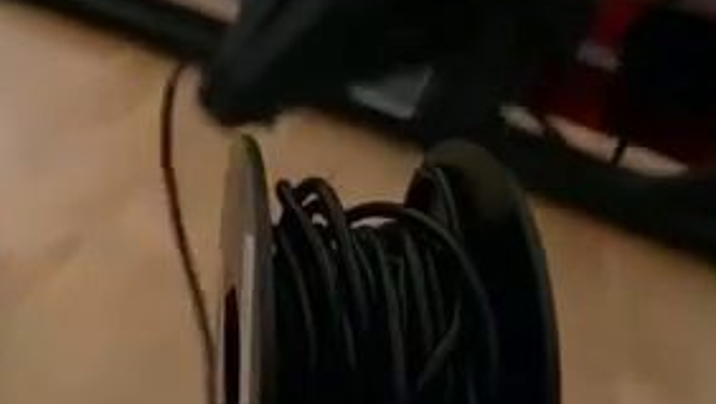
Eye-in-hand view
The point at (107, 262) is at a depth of 0.37 metres.
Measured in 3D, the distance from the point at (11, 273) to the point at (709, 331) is 0.39 metres.
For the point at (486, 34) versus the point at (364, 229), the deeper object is the point at (486, 34).
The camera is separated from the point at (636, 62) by 0.22 metres.
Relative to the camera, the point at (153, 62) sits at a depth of 0.59 metres.
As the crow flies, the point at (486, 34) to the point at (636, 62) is 0.04 metres.
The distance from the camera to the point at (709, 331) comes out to 0.51 metres.
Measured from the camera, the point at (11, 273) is 0.33 metres away.
